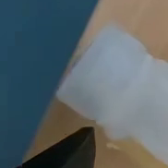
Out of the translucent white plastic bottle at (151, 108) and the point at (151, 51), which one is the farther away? the point at (151, 51)
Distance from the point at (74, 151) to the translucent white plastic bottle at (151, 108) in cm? about 3.1 centimetres
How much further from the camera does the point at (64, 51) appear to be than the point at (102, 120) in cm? about 16.5 centimetres
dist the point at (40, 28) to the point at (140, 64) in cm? about 17.6 centimetres
